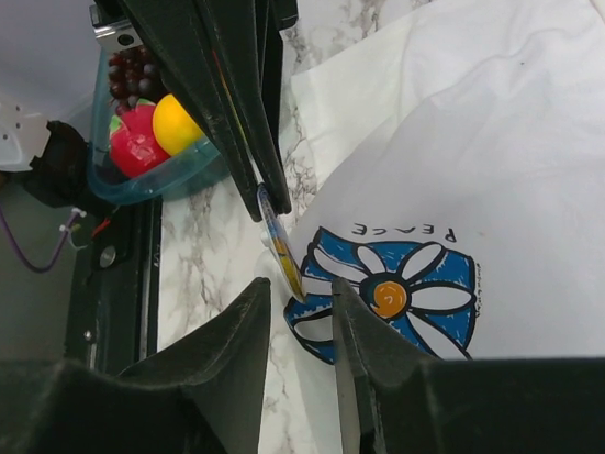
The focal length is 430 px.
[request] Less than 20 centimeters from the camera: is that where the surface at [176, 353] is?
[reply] Yes.
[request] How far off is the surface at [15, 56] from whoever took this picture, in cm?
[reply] 72.6
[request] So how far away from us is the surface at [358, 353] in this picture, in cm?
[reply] 8.3
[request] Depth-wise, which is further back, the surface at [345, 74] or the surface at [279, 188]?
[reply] surface at [345, 74]
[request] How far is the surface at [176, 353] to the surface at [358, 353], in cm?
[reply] 3.6
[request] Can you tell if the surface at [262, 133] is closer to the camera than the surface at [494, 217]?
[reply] Yes.
